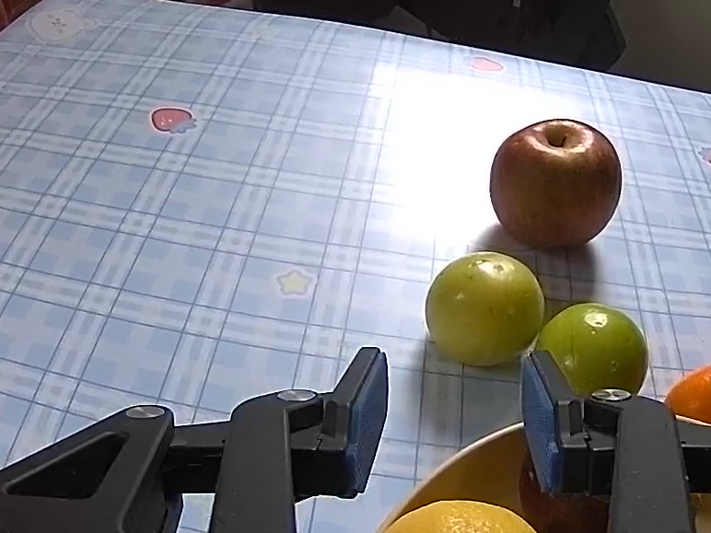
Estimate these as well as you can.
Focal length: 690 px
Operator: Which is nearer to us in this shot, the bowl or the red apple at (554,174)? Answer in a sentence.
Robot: The bowl is nearer.
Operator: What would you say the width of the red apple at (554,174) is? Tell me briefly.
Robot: Around 6.2 centimetres across.
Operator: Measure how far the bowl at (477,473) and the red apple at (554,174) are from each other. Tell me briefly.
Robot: 14.3 centimetres
